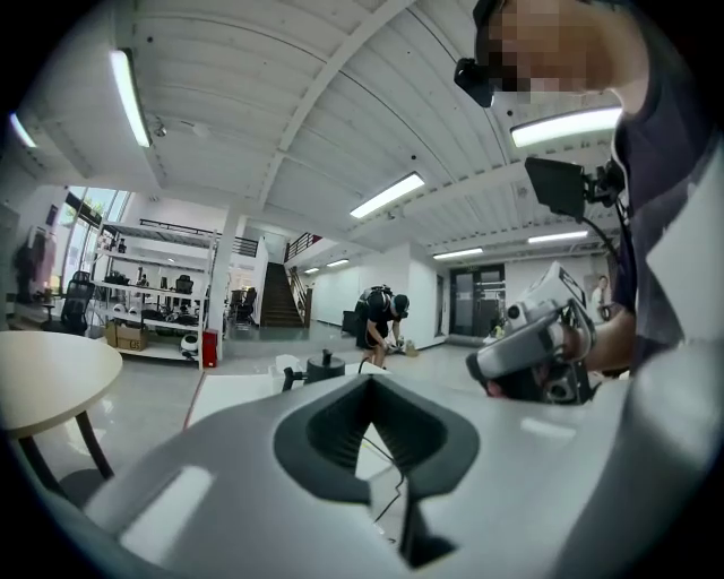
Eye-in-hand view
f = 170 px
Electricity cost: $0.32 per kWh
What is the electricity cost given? $0.32 per kWh
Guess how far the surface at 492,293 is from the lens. approximately 14.9 feet
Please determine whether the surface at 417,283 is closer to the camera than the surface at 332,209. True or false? false
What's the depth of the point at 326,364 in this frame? approximately 1.4 feet
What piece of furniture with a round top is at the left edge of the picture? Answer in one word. Table
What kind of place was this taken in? It was taken indoors, in a large, bright workspace with a white ceiling and strip lights.
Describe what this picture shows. A wide fisheye view from a gripper shows a person close by on the right holding a device, another person bending over in the background, and shelves, a round table and a staircase in a large white room.
